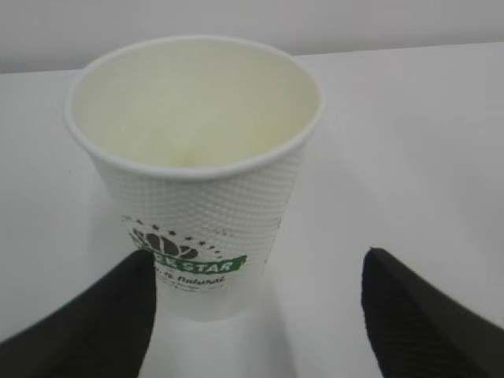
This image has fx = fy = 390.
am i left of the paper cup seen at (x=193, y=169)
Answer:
No.
